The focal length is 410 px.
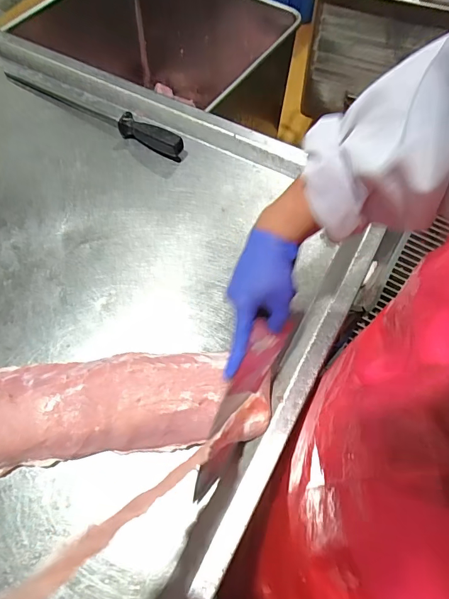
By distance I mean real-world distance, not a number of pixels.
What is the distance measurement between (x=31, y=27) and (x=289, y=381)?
1.502 metres

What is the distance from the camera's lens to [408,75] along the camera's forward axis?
373 mm

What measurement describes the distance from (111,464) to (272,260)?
318mm

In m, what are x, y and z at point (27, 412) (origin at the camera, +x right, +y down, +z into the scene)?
(-0.240, 0.137, 0.491)

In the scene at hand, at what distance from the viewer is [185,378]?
0.497 meters

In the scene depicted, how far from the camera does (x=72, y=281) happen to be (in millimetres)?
616

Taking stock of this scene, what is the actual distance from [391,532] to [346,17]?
1.556 m

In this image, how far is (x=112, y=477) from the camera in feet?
1.625

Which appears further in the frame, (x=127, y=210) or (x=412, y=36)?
(x=412, y=36)

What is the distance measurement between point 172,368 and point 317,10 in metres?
1.367

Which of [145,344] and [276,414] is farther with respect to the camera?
[145,344]

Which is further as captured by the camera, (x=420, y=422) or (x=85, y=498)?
(x=85, y=498)

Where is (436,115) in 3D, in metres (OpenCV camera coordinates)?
(0.171, -0.149, 0.330)

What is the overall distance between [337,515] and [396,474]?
70 millimetres

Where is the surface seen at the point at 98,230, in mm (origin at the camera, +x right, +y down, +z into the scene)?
(-204, -111, 655)

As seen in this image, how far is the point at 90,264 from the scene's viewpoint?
630 millimetres

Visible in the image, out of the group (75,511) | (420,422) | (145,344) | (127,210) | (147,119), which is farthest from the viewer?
(147,119)

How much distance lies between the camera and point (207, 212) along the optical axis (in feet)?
2.187

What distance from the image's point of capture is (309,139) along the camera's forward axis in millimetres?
430

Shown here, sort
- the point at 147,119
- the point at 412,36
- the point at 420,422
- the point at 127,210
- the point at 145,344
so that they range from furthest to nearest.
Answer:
the point at 412,36 > the point at 147,119 > the point at 127,210 > the point at 145,344 > the point at 420,422

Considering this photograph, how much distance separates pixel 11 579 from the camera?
451mm

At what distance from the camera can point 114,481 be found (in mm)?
494

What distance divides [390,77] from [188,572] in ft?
1.802
